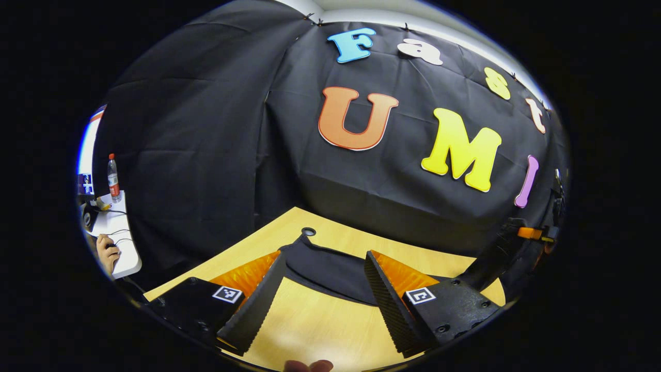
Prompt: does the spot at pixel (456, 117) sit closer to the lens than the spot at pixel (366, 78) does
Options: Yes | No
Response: Yes

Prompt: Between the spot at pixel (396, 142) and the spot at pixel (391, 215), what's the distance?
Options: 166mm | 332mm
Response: 332mm

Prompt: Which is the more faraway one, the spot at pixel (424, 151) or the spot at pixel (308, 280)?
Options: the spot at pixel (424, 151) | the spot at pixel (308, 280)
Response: the spot at pixel (424, 151)

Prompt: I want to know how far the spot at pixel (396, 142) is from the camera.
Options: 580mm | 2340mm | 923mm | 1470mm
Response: 580mm

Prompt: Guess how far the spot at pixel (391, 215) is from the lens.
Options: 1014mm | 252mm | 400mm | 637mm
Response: 637mm

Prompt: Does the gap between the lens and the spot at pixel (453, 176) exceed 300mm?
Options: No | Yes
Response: Yes

